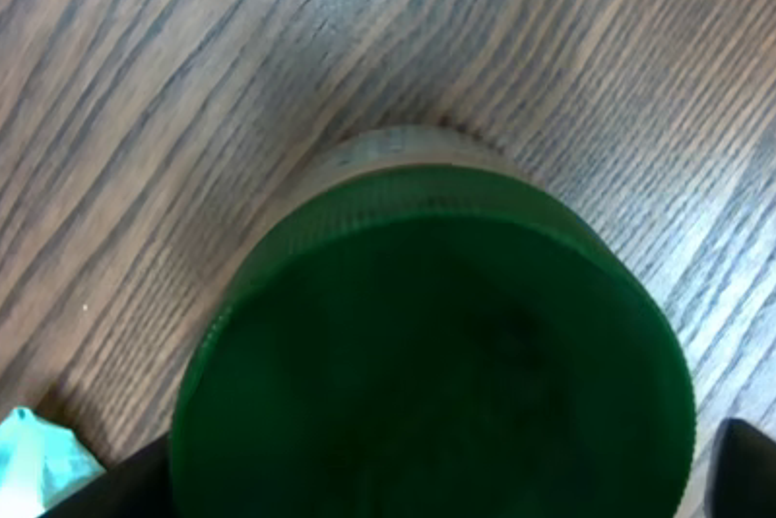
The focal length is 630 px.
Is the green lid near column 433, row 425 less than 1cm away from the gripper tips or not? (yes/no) no
